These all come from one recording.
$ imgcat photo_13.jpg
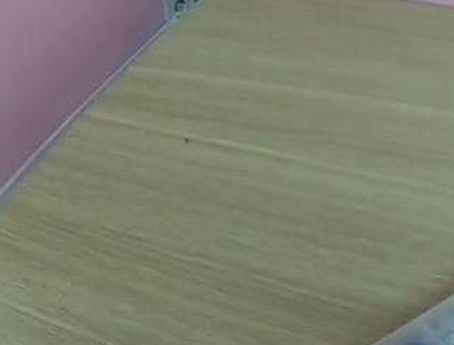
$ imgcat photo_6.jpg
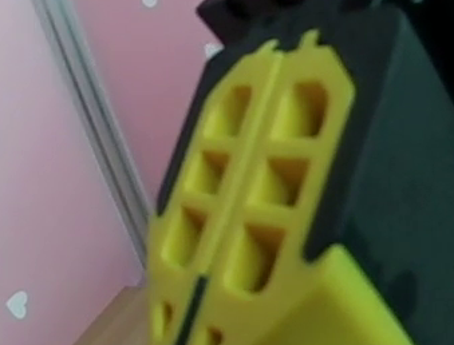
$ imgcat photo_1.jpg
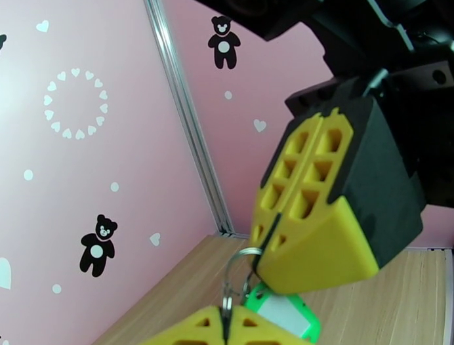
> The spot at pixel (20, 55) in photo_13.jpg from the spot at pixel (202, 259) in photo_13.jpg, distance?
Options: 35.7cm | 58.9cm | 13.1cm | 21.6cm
21.6cm
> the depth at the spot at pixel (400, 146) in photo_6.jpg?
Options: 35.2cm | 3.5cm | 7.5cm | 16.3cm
7.5cm
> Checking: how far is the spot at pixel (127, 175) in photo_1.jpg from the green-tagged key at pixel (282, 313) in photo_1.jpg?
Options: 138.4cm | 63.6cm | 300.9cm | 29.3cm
63.6cm
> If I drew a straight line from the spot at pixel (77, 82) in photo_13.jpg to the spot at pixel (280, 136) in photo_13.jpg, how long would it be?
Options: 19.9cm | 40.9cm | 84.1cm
19.9cm
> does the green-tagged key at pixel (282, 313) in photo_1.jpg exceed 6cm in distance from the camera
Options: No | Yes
Yes
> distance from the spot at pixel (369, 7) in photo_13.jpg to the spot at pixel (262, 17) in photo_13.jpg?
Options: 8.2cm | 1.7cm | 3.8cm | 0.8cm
8.2cm
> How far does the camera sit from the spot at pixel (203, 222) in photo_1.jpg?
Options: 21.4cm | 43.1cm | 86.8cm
86.8cm
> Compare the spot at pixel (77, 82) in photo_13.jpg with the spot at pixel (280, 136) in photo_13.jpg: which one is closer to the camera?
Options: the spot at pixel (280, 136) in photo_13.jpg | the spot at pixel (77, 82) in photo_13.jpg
the spot at pixel (280, 136) in photo_13.jpg
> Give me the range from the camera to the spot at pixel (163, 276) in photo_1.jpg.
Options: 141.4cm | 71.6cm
71.6cm
